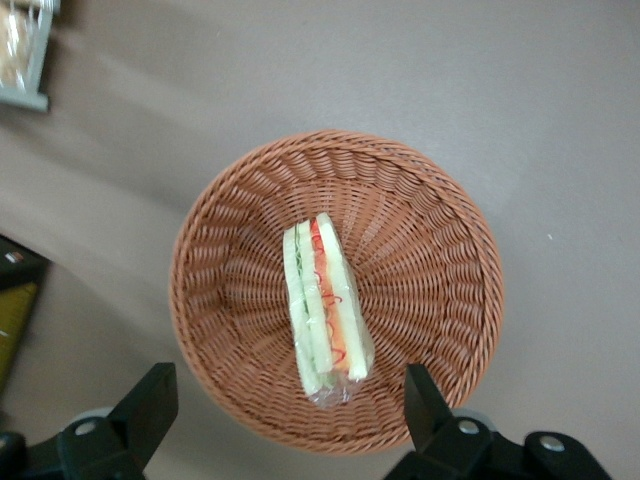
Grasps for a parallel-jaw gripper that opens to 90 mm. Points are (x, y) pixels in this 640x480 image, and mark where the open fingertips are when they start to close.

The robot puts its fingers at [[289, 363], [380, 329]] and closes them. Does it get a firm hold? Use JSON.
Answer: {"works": true}

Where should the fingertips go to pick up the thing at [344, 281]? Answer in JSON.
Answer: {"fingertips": [[273, 333], [389, 332]]}

